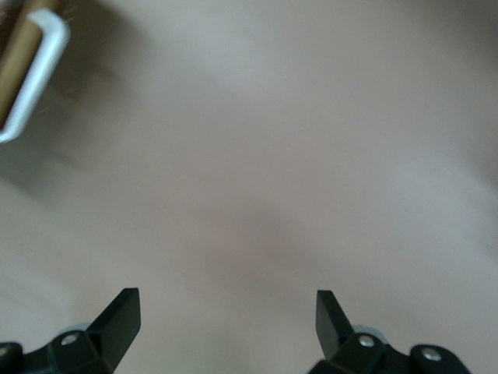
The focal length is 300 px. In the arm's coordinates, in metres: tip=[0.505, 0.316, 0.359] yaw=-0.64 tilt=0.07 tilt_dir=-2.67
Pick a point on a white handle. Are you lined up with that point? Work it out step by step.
White handle: pixel (54, 29)
Going straight down, the gripper lands at: (249, 184)
Offset right in the picture ≈ -0.214 m
Offset up in the picture ≈ 0.207 m
Picture right, in the arm's axes = (cos(yaw), sin(yaw)) = (cos(-0.64), sin(-0.64)) = (0.802, -0.597)
Picture up, in the arm's axes = (-sin(yaw), cos(yaw)) = (0.597, 0.802)
Move = offset right * picture right + offset up * picture up = -0.214 * (0.802, -0.597) + 0.207 * (0.597, 0.802) = (-0.048, 0.294) m
Target = tip + move = (0.505, 0.316) + (-0.048, 0.294) = (0.457, 0.610) m
Length of the move = sqrt((-0.048)^2 + 0.294^2) = 0.298 m
Lined up (within 0.02 m)? 0.298 >= 0.02, so no
